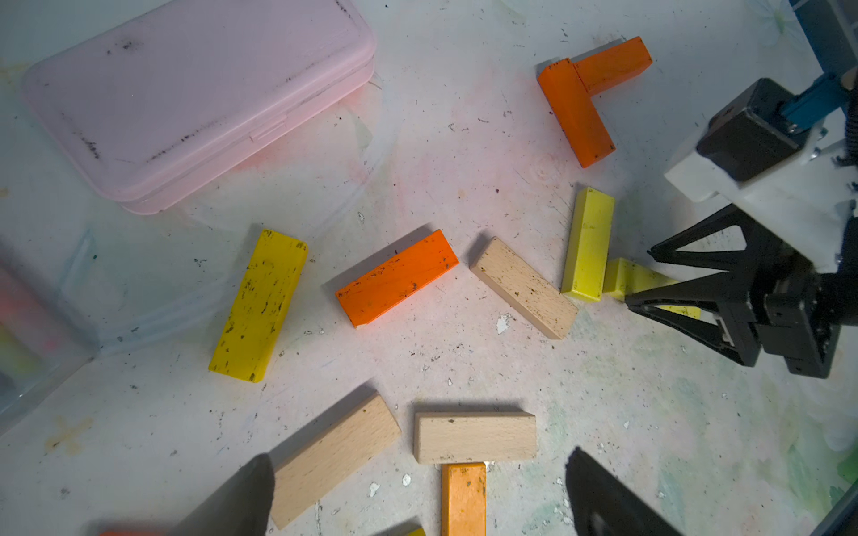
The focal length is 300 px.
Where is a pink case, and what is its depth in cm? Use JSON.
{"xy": [168, 97], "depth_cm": 17.8}
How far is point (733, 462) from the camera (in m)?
0.28
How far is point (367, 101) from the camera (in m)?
0.24
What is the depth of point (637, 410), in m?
0.26
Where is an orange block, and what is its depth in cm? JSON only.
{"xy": [368, 296], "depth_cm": 20.6}
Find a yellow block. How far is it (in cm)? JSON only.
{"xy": [257, 315], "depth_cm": 18.9}
